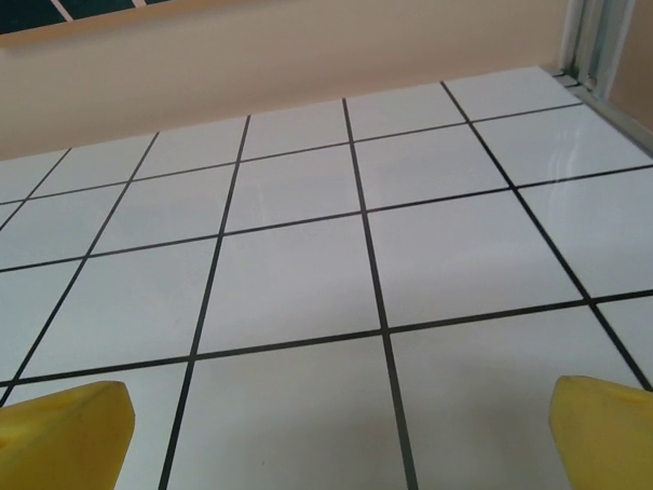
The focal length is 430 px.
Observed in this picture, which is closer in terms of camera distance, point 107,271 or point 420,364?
point 420,364

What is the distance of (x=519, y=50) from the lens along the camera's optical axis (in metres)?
0.447

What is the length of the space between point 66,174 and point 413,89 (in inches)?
13.88

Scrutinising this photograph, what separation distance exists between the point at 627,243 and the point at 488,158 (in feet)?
0.376

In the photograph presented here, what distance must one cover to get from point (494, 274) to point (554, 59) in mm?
349

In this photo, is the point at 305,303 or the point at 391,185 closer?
the point at 305,303

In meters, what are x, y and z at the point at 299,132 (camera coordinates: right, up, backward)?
(-0.025, 0.105, -0.397)

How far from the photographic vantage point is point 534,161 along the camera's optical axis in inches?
11.77

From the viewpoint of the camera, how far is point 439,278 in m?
0.231

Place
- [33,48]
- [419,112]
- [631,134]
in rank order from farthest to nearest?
1. [33,48]
2. [419,112]
3. [631,134]

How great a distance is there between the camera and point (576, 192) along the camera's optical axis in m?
0.266

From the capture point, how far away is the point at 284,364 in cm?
20.8

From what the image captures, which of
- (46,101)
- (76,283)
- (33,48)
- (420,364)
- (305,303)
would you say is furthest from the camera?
(46,101)

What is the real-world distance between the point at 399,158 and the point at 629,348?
0.202m

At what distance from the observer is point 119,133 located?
0.476 m

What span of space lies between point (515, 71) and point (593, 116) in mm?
116

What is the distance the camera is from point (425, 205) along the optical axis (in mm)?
282

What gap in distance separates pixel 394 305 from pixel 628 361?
10.5 centimetres

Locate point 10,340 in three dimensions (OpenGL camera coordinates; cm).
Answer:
(-18.8, -5.7, -25.2)

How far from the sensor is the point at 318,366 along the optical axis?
8.01 inches

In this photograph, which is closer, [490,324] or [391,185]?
[490,324]

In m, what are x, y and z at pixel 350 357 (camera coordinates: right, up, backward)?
(0.011, -0.054, -0.204)

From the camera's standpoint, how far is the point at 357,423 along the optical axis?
7.04 inches
